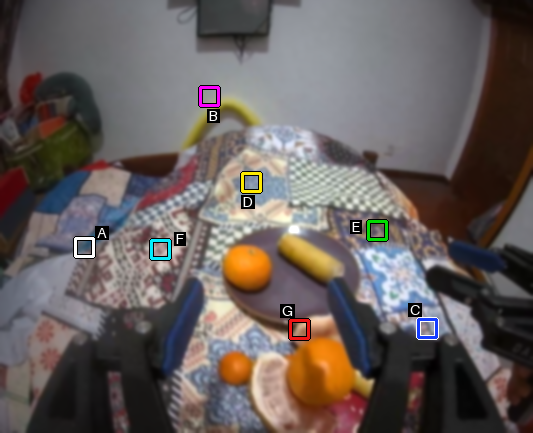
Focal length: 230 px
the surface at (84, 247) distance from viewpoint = 52.8 cm
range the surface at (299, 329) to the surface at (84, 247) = 65.1 cm
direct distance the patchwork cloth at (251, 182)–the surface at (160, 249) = 26.7 cm
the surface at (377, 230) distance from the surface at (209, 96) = 126.5 cm
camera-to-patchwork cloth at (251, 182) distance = 52.1 cm
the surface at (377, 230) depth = 41.4 cm
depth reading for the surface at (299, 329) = 22.1 cm
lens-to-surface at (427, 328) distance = 23.9 cm
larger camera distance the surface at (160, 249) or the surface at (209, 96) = the surface at (209, 96)
